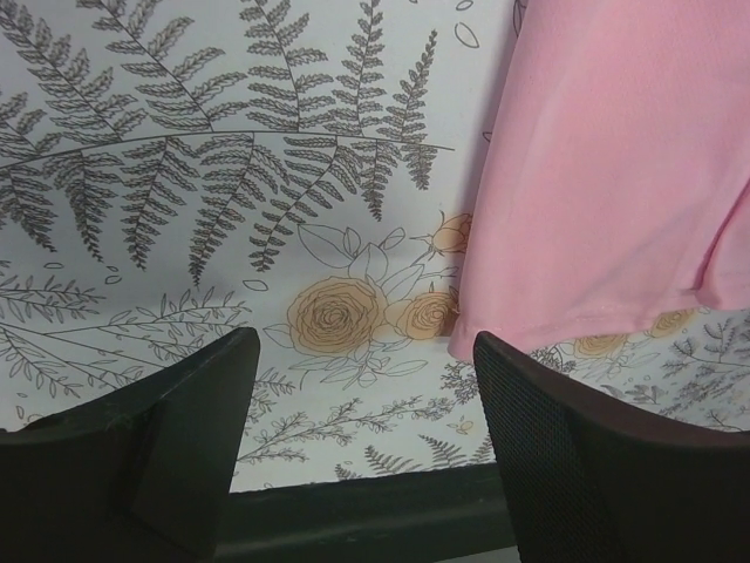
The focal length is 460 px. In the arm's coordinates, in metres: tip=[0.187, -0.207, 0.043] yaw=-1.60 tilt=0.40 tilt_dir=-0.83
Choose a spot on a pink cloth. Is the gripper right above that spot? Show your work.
Pink cloth: pixel (613, 214)
Going straight down, the gripper lands at: (337, 286)
Error right in the image ≈ 0.117 m
Error up in the image ≈ 0.017 m
Image right, in the arm's axes = (cos(yaw), sin(yaw)) = (cos(-1.60), sin(-1.60)) = (-0.029, -1.000)
Image up, in the arm's axes = (-sin(yaw), cos(yaw)) = (1.000, -0.029)
Move = error right × image right + error up × image up = 0.117 × (-0.029, -1.000) + 0.017 × (1.000, -0.029) = (0.014, -0.117) m
Target = tip + move = (0.187, -0.207) + (0.014, -0.117) = (0.201, -0.324) m
Length of the move = √(0.014² + (-0.117)²) = 0.118 m
Lined up (within 0.02 m)? 0.118 ≥ 0.02, so no
